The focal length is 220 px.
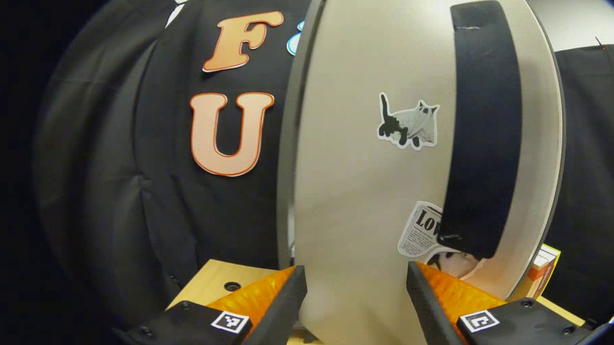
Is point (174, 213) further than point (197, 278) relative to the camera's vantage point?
Yes

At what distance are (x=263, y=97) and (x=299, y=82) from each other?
1.461ft

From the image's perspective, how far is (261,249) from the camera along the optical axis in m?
0.755

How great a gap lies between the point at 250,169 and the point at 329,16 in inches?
22.23

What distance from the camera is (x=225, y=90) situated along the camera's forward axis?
0.668 m

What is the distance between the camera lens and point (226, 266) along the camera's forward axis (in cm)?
70.0

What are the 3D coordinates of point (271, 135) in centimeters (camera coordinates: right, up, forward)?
(-11.4, 13.1, 67.5)

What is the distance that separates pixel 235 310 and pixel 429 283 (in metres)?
0.106

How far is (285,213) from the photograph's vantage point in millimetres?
289

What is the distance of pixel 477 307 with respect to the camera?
2.27 inches

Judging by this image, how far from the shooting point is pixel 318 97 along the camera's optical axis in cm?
24.6

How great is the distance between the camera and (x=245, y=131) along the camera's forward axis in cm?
68.0

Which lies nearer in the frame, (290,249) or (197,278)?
(290,249)

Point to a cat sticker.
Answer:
[408, 121]

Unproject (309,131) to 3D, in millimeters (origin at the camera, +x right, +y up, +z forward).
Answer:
(2, 55, 259)

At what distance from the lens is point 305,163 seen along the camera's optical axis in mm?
265

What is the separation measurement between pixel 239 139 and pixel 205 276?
535 mm

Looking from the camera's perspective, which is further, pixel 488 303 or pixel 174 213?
pixel 174 213
